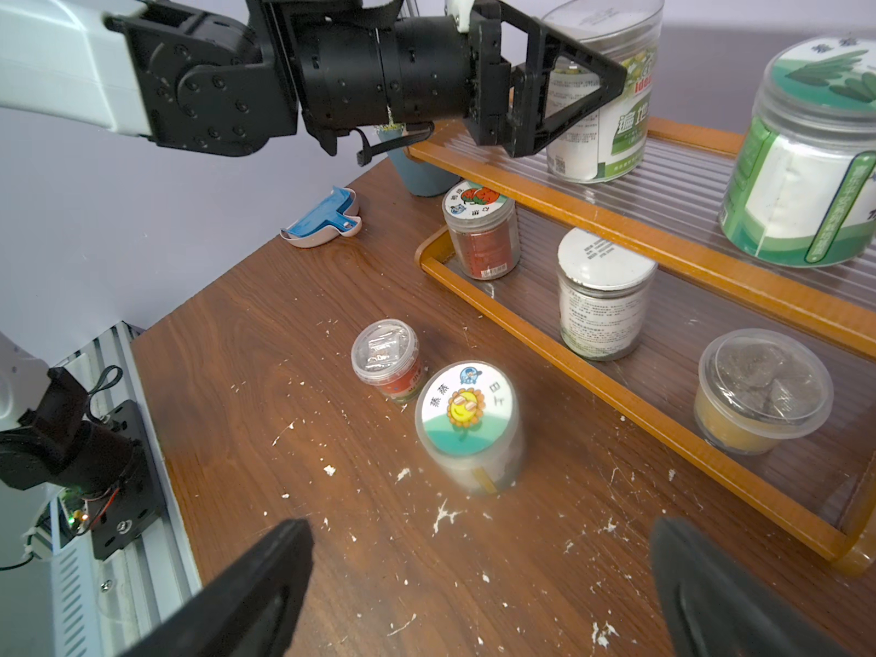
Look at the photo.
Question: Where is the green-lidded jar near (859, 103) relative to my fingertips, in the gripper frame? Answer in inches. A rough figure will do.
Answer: Go 7 inches right, 4 inches up and 5 inches forward.

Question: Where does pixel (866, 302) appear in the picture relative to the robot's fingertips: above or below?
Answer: Pixel (866, 302) appears above the robot's fingertips in the picture.

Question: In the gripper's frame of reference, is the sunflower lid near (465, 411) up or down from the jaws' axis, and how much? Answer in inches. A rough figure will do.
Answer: In the tool frame, the vertical correction needed to align with the sunflower lid near (465, 411) is 4 inches down.

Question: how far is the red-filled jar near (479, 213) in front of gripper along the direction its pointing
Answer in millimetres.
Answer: Approx. 359 millimetres.

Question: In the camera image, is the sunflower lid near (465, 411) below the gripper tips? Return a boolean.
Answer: False.

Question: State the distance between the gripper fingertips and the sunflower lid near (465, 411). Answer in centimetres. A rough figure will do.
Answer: approx 20 centimetres

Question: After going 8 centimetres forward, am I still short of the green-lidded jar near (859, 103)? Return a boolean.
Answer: True

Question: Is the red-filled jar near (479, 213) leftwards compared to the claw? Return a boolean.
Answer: False

